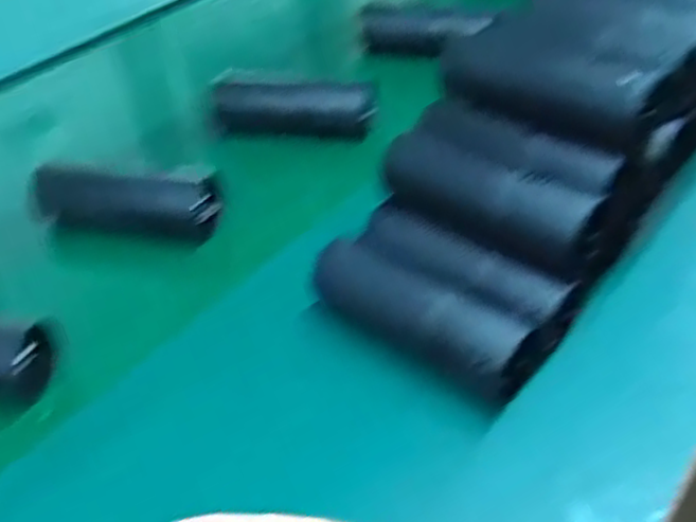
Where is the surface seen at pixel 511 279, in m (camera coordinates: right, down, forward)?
(0.110, 0.012, 0.527)

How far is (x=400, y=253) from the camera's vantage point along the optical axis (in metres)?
0.576

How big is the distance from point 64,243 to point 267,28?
1.221m

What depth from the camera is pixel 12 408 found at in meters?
0.548

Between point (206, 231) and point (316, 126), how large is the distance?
171 millimetres

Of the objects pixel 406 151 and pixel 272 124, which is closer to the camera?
pixel 406 151

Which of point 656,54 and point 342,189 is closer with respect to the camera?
point 656,54

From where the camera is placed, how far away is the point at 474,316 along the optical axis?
0.512 metres

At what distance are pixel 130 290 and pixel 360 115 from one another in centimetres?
27.0

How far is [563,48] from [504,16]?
105 millimetres

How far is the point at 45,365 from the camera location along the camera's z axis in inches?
21.63

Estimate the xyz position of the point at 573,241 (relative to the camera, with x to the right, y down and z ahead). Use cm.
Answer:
(14.6, -1.2, 50.4)

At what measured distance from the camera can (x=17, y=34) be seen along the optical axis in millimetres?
1322

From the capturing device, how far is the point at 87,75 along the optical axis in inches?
82.90

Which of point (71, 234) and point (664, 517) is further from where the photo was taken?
point (71, 234)

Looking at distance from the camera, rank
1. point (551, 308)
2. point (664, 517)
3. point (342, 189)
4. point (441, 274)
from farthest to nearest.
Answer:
point (342, 189) > point (441, 274) > point (551, 308) > point (664, 517)

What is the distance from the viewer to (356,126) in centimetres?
76.1

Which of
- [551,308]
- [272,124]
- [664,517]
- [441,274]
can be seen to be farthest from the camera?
[272,124]

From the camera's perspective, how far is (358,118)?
2.456 feet

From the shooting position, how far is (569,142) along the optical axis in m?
0.559

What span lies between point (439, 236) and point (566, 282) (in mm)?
102

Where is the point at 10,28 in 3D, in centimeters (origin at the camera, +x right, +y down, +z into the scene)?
(-57.0, -39.3, 129.9)

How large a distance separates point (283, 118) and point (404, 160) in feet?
0.773
